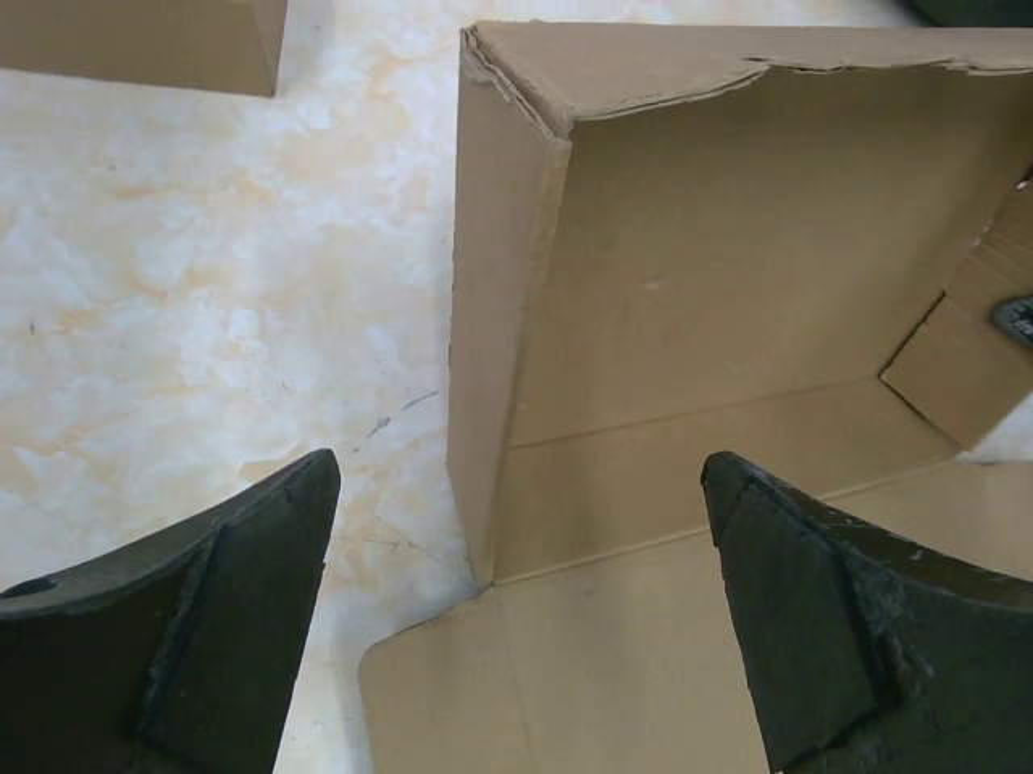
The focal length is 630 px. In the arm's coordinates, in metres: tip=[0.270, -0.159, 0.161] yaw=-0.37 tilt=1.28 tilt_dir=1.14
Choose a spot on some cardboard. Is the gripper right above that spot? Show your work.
Cardboard: pixel (196, 44)
Spot straight below the gripper: (485, 541)
Gap right in the image ≈ -0.152 m
Gap up in the image ≈ 0.242 m
Image right, in the arm's axes = (cos(yaw), sin(yaw)) = (cos(-0.37), sin(-0.37)) = (0.932, -0.362)
Image up, in the arm's axes = (-sin(yaw), cos(yaw)) = (0.362, 0.932)
Move = gap right × image right + gap up × image up = -0.152 × (0.932, -0.362) + 0.242 × (0.362, 0.932) = (-0.054, 0.281) m
Target = tip + move = (0.270, -0.159) + (-0.054, 0.281) = (0.216, 0.122) m
Distance to move = √((-0.054)² + 0.281²) = 0.286 m
Lined up (within 0.02 m)? 0.286 ≥ 0.02, so no
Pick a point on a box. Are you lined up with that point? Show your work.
Box: pixel (719, 226)
Spot straight below the gripper: (485, 541)
Gap right in the image ≈ 0.076 m
Gap up in the image ≈ 0.105 m
Image right, in the arm's axes = (cos(yaw), sin(yaw)) = (cos(-0.37), sin(-0.37)) = (0.932, -0.362)
Image up, in the arm's axes = (-sin(yaw), cos(yaw)) = (0.362, 0.932)
Move = gap right × image right + gap up × image up = 0.076 × (0.932, -0.362) + 0.105 × (0.362, 0.932) = (0.109, 0.070) m
Target = tip + move = (0.270, -0.159) + (0.109, 0.070) = (0.379, -0.089) m
Distance to move = √(0.109² + 0.070²) = 0.130 m
Lined up (within 0.02 m)? 0.130 ≥ 0.02, so no
